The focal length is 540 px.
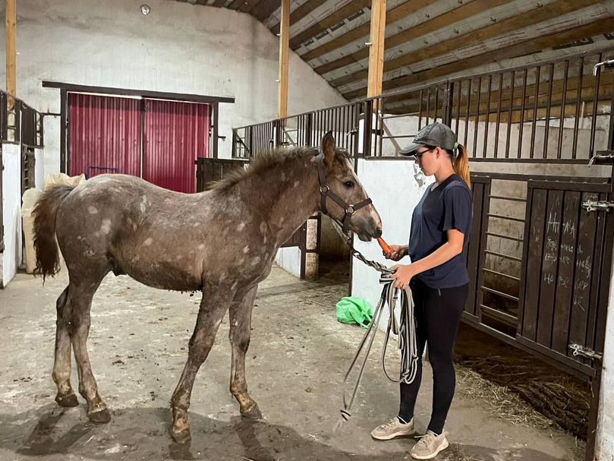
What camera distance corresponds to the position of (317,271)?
6.46 meters

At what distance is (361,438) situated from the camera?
2595mm

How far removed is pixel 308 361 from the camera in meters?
3.65

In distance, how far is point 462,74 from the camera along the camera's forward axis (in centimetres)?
703

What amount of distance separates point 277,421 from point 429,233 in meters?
1.26

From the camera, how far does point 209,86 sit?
10.0m

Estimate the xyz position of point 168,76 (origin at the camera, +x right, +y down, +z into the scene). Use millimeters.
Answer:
(-2427, -2721, 9810)

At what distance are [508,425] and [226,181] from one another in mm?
1897

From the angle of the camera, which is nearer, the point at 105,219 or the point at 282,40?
the point at 105,219

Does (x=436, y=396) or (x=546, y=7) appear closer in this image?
(x=436, y=396)

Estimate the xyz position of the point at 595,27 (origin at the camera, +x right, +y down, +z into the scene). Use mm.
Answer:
(2591, -1823, 4730)

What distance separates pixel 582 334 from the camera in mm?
2382

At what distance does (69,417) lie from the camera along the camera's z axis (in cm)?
273

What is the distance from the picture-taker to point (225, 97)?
33.3ft

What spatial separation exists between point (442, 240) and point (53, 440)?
192 centimetres

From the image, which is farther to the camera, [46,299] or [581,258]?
[46,299]

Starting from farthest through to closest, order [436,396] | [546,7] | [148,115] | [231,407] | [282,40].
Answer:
1. [148,115]
2. [282,40]
3. [546,7]
4. [231,407]
5. [436,396]

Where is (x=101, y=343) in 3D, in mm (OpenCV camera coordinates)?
(-1418, 783, 3877)

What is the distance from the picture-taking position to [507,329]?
4571mm

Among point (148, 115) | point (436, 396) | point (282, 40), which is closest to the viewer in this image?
point (436, 396)

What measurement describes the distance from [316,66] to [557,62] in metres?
8.08

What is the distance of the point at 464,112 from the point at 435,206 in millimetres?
5795

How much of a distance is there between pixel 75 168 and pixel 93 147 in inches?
18.2
